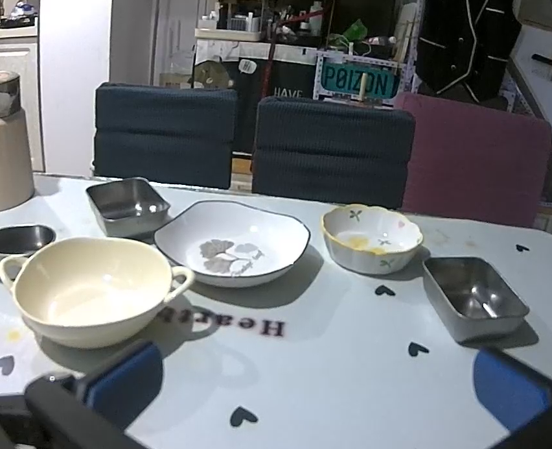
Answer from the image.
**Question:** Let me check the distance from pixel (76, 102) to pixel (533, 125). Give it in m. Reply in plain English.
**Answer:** roughly 2.25 m

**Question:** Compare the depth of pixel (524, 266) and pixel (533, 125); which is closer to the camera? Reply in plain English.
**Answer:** The closer one is pixel (524, 266).

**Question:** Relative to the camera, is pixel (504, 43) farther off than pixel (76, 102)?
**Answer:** nope

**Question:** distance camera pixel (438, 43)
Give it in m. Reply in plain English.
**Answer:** Close to 1.97 m.

